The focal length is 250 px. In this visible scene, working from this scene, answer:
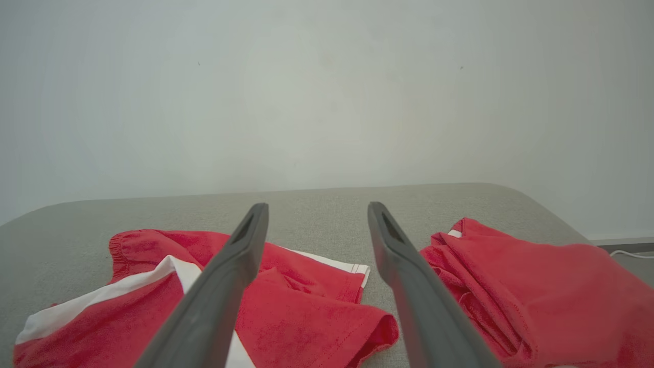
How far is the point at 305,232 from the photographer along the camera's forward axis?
1.135 feet

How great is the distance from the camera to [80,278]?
0.954 feet

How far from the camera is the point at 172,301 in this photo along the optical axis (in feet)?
0.708

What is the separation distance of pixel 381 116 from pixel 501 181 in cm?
34.9

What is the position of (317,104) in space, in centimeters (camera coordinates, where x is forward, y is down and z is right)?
(55.8, -17.4, -1.5)

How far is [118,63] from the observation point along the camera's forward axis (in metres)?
0.540

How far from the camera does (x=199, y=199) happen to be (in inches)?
18.57

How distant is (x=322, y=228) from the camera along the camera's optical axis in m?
0.353

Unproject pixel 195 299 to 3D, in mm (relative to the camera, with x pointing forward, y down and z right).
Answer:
(62, 29, -32)

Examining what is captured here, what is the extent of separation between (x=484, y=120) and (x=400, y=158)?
201mm

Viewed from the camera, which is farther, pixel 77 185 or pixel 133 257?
pixel 77 185

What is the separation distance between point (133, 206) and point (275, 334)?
0.426 m

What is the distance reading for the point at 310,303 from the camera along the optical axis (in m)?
0.205

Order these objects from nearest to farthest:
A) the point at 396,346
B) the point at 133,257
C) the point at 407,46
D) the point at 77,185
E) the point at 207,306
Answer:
the point at 207,306 < the point at 396,346 < the point at 133,257 < the point at 407,46 < the point at 77,185

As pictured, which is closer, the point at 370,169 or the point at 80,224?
the point at 80,224

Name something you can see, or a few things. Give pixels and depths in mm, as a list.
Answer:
- garment (296, 302): 206 mm

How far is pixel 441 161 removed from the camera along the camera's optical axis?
59.9cm

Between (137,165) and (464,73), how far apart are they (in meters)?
0.811
